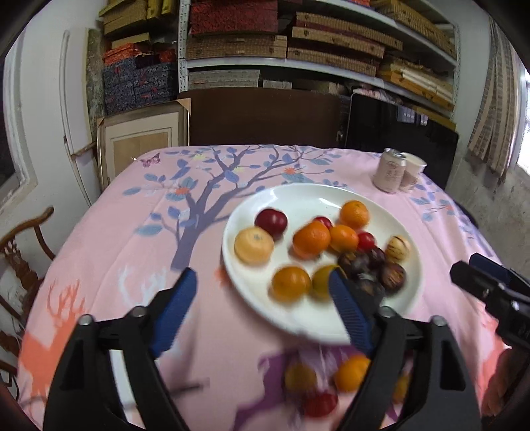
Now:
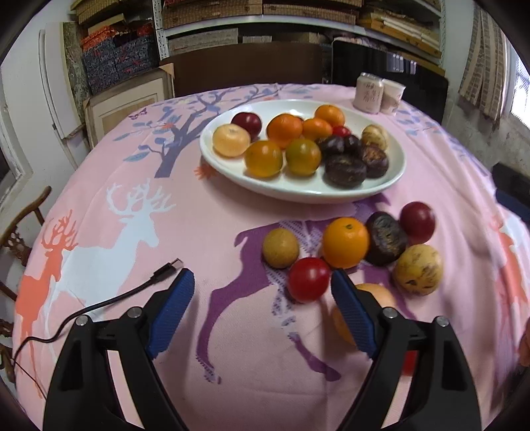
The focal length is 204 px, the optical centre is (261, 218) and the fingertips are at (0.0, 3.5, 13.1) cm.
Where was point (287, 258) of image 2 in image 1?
[303, 382]
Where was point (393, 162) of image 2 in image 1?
[411, 278]
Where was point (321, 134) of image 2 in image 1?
[347, 247]
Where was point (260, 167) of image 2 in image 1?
[287, 295]
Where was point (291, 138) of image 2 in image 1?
[318, 251]
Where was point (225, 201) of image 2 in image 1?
[247, 319]
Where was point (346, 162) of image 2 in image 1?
[368, 283]
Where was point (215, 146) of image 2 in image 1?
[237, 250]
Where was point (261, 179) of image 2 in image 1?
[286, 304]
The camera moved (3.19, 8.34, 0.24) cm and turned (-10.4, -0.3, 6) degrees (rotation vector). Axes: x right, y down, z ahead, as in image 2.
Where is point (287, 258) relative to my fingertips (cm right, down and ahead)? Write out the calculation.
Same point in image 1: (303, 382)
Lens distortion: too large to triangulate
Depth by eye ≈ 13.8 cm
Right of the camera = (x - centre x) * depth / focal length = (287 - 261) * 13.8 / 204 = 1.8 cm
Down from the camera = (y - centre y) * depth / focal length = (258 - 218) * 13.8 / 204 = 2.7 cm
From the fingertips = (right, down, depth) - fingertips = (1.8, 2.7, 13.8) - (0.0, 3.5, 13.1) = (1.8, -0.8, 0.7) cm
Is that point where the fingertips would close? maybe
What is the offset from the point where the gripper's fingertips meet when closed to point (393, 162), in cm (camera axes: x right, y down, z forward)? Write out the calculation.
Same point in image 1: (411, 278)
Lens distortion: too large to triangulate
Depth by eye ≈ 19.5 cm
Right of the camera ≈ 15.4 cm
Down from the camera ≈ -6.6 cm
From the fingertips = (right, down, depth) - fingertips = (15.4, -6.6, 19.5) - (0.0, 3.5, 13.1) = (15.4, -10.1, 6.4) cm
Is that point where the fingertips would close? no
